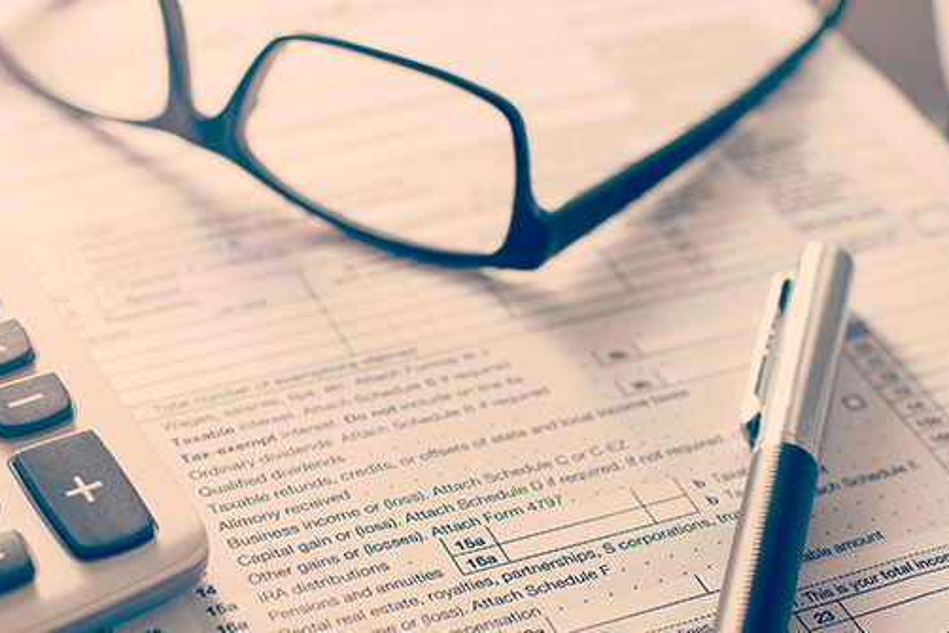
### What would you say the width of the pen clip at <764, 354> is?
0.4 centimeters

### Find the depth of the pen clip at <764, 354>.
36.3 centimeters

